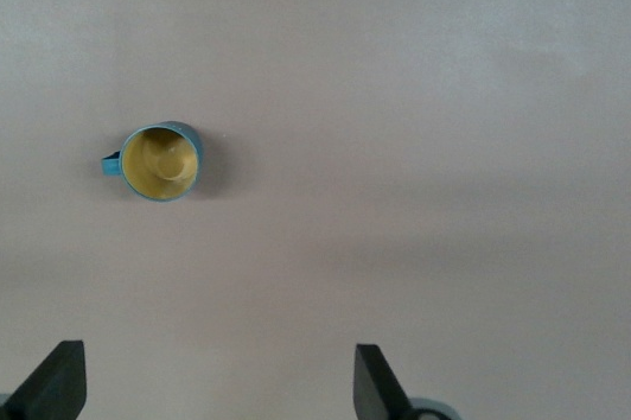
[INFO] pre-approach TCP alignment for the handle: 14cm to the left and 5cm up
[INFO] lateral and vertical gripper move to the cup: 10cm to the left and 4cm up
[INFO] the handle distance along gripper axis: 33cm
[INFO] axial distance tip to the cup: 41cm
